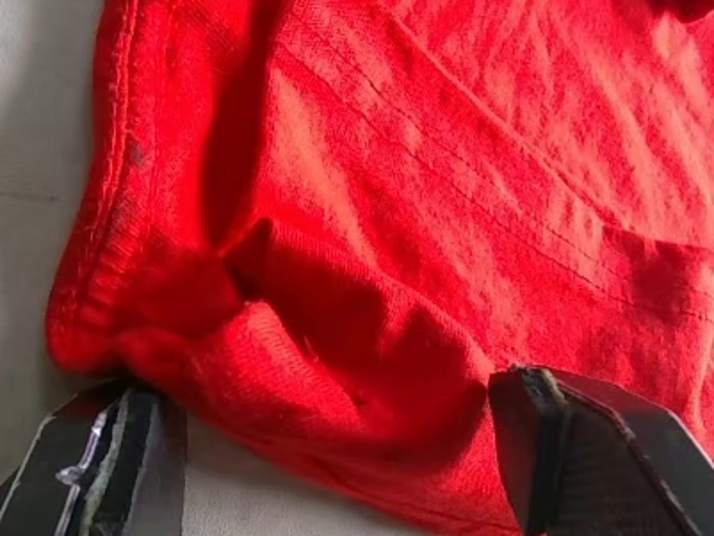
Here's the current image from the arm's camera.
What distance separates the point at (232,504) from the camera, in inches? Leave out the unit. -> 3.9
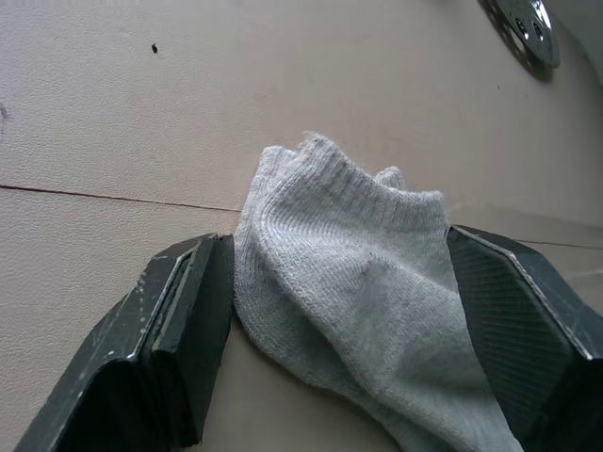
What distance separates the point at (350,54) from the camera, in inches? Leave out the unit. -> 6.5
